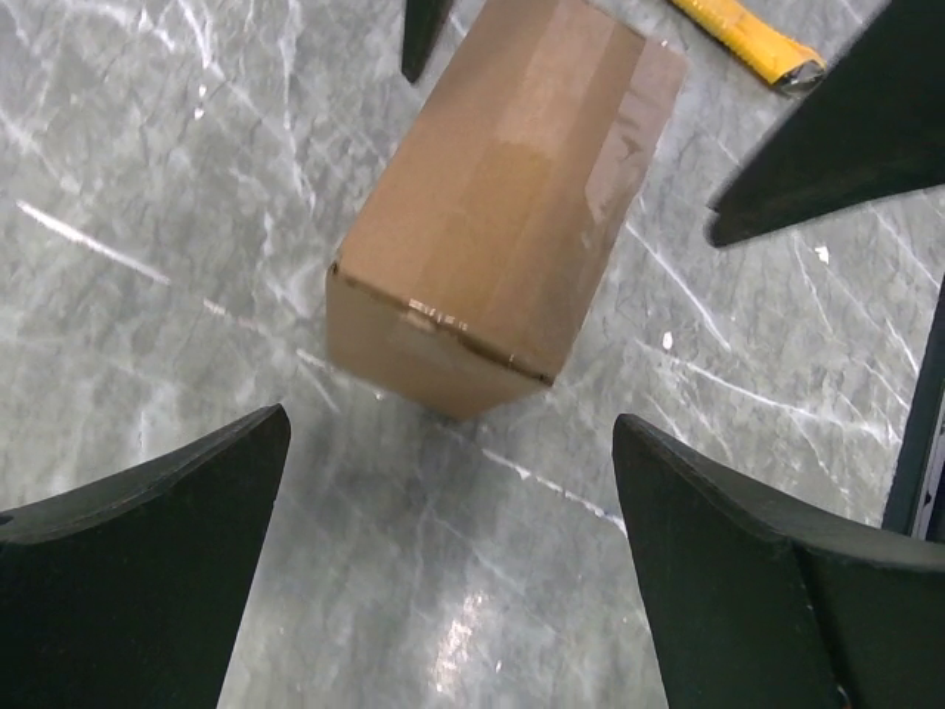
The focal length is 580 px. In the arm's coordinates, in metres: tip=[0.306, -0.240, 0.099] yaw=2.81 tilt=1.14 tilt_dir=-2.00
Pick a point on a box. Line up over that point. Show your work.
Box: pixel (464, 276)
Spot straight below the gripper: (414, 454)
Gap right in the picture: about 0.000 m
Gap up in the picture: about 0.034 m
Picture right, in the arm's axes = (cos(yaw), sin(yaw)) = (cos(2.81), sin(2.81)) = (-0.946, 0.326)
Picture up, in the arm's axes = (-sin(yaw), cos(yaw)) = (-0.326, -0.946)
Move = gap right * picture right + gap up * picture up = 0.000 * (-0.946, 0.326) + 0.034 * (-0.326, -0.946) = (-0.011, -0.032) m
Goal = tip + move = (0.306, -0.240) + (-0.011, -0.032) = (0.295, -0.272) m
Distance to move = sqrt((-0.011)^2 + (-0.032)^2) = 0.034 m
Lined up before moving (within 0.02 m)? 0.034 >= 0.02, so no
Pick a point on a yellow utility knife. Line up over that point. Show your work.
Yellow utility knife: pixel (789, 65)
Spot straight below the gripper: (414, 454)
Gap right in the picture: about 0.186 m
Gap up in the picture: about 0.204 m
Picture right, in the arm's axes = (cos(yaw), sin(yaw)) = (cos(2.81), sin(2.81)) = (-0.946, 0.326)
Picture up, in the arm's axes = (-sin(yaw), cos(yaw)) = (-0.326, -0.946)
Move = gap right * picture right + gap up * picture up = 0.186 * (-0.946, 0.326) + 0.204 * (-0.326, -0.946) = (-0.242, -0.132) m
Goal = tip + move = (0.306, -0.240) + (-0.242, -0.132) = (0.064, -0.372) m
Distance to move = sqrt((-0.242)^2 + (-0.132)^2) = 0.276 m
Lined up before moving (within 0.02 m)? 0.276 >= 0.02, so no
